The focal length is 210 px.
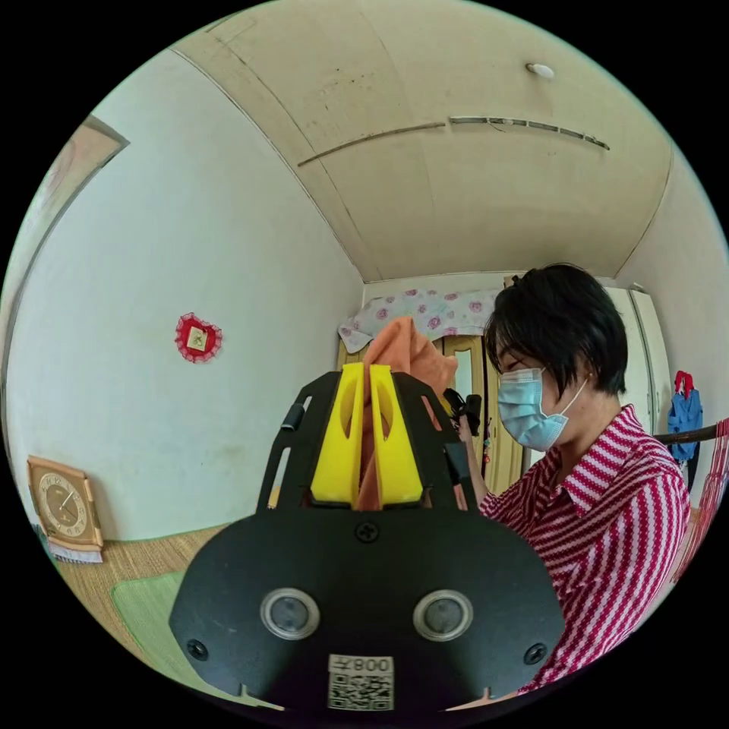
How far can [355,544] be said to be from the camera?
0.045m
